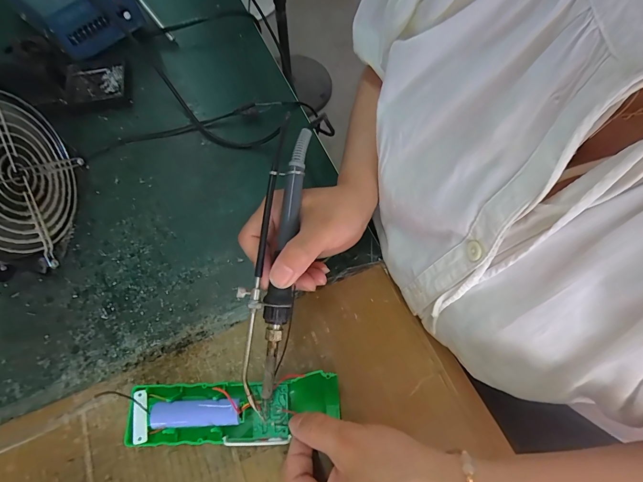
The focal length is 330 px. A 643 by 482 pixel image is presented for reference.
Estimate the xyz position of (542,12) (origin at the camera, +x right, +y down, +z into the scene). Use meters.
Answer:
(0.108, -0.112, 0.163)

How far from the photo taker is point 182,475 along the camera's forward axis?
0.25 m

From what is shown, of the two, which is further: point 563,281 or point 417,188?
point 417,188

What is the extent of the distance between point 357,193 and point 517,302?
13.6 cm

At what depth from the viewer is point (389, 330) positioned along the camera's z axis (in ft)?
0.98

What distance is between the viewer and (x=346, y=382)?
0.914 ft

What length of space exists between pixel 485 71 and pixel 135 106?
14.44 inches

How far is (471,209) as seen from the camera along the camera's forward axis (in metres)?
0.20

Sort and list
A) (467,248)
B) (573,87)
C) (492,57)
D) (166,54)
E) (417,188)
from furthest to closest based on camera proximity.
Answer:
(166,54) > (417,188) > (467,248) > (492,57) > (573,87)

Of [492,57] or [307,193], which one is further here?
[307,193]

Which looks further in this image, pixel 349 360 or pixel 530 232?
pixel 349 360

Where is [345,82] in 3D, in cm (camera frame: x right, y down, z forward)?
(9.0, -60.0, 126.1)

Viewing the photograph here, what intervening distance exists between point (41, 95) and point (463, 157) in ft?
1.32

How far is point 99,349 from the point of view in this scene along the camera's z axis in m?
0.29

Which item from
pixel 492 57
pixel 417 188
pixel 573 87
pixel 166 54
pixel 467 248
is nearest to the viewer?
pixel 573 87

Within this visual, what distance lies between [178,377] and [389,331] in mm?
184

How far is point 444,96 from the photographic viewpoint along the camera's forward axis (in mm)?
210

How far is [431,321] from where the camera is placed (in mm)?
260

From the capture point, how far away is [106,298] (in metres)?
0.31

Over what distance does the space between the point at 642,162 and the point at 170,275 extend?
0.34m

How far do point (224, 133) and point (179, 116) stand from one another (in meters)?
0.05

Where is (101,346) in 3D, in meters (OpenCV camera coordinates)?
(-0.193, 0.093, 0.292)

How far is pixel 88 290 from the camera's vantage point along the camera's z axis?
1.021 ft
